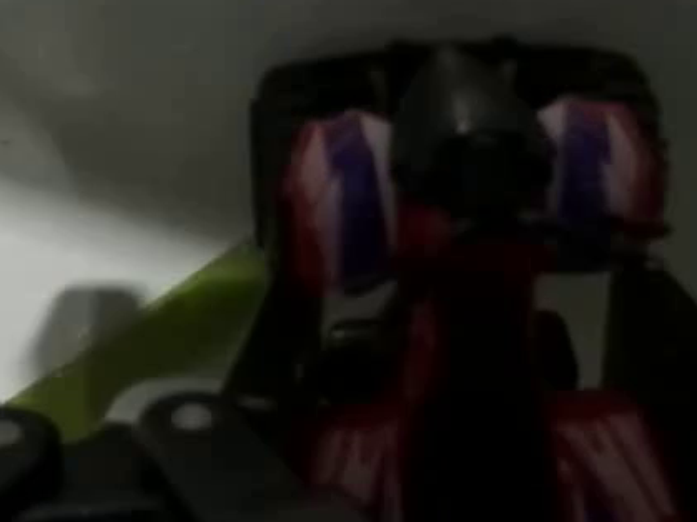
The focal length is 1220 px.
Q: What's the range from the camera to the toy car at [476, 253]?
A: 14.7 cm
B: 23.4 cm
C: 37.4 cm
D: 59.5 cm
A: A: 14.7 cm
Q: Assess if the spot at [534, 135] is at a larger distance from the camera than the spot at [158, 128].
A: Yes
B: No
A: B: No
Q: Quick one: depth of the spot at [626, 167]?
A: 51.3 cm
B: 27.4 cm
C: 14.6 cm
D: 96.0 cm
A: C: 14.6 cm
